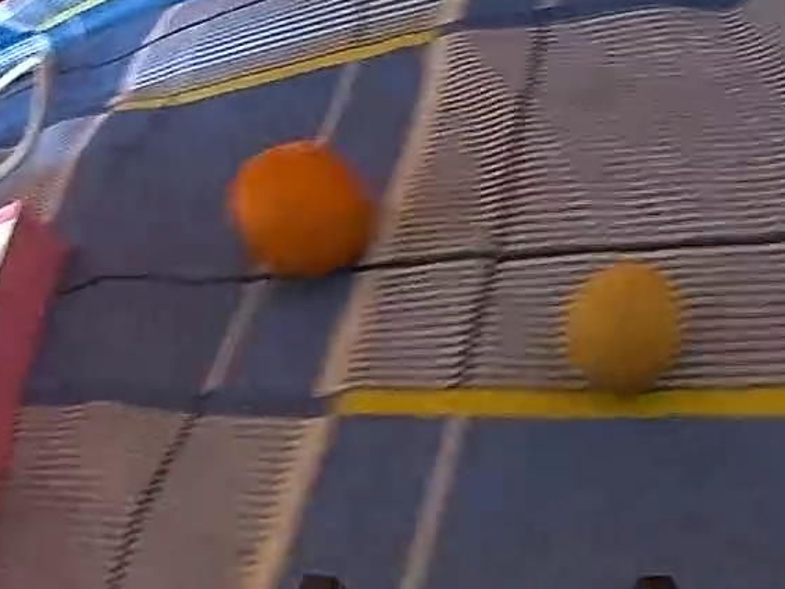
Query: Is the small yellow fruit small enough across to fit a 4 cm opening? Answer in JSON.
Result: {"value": true}
